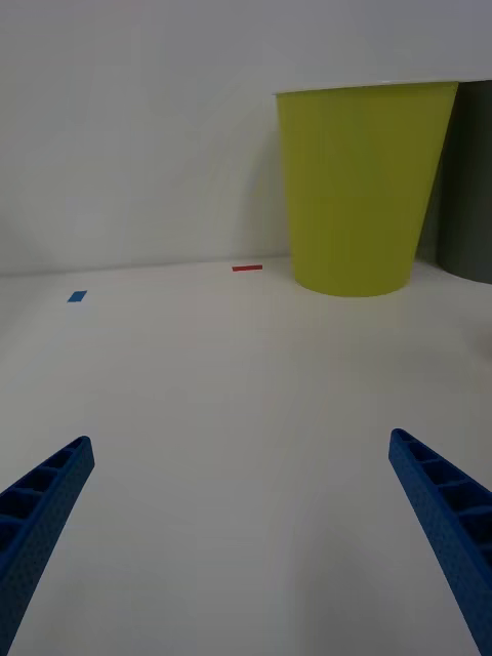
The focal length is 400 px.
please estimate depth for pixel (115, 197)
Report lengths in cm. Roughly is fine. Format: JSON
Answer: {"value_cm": 60}
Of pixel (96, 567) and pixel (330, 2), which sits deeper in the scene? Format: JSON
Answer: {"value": "pixel (330, 2)"}
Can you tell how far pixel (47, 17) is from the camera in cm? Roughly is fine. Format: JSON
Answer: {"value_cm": 49}
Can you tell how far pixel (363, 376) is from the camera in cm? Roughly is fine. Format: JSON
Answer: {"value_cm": 36}
